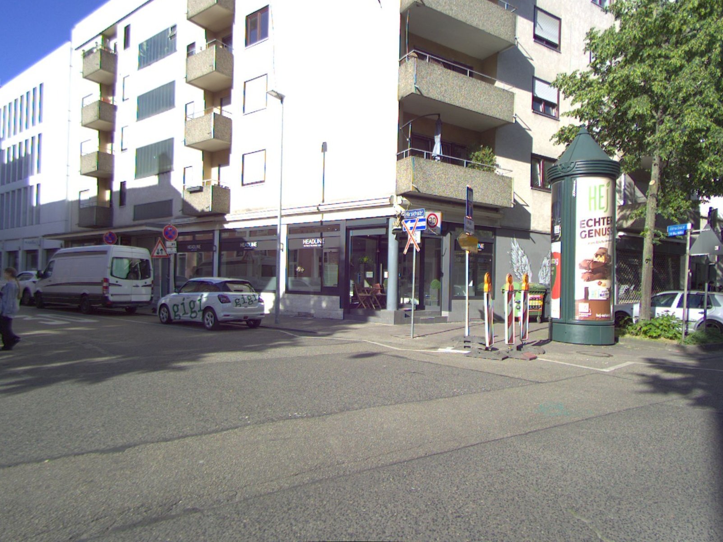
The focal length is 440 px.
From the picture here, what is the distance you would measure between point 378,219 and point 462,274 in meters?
5.59

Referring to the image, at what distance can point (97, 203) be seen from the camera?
88.2 ft

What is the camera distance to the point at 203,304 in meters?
12.7

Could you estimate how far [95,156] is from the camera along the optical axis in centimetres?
2493

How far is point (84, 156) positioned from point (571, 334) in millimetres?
26810

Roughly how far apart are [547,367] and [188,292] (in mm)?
10153

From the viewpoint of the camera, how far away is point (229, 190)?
19.4 metres

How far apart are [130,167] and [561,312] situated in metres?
22.9

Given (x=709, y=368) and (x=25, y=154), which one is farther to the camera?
(x=25, y=154)

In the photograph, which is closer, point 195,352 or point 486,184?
point 195,352

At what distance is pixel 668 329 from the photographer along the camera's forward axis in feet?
40.6

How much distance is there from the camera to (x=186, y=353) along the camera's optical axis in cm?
860

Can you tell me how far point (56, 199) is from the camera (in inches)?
1157

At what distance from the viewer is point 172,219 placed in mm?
21450

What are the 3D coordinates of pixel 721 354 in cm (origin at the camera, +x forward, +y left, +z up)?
(1032, -829, -186)

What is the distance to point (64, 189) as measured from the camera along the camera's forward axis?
28.8 metres

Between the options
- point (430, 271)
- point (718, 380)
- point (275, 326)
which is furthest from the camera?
point (430, 271)

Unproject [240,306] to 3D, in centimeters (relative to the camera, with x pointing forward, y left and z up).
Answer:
(1297, 354, -100)

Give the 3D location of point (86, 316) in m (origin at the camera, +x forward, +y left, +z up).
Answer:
(15.16, 9.44, -1.52)

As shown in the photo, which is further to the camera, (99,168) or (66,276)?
(99,168)

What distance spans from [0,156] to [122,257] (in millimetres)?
29131

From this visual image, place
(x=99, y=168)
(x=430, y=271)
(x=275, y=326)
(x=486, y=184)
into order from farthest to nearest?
(x=99, y=168), (x=430, y=271), (x=486, y=184), (x=275, y=326)

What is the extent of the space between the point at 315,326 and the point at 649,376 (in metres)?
8.90
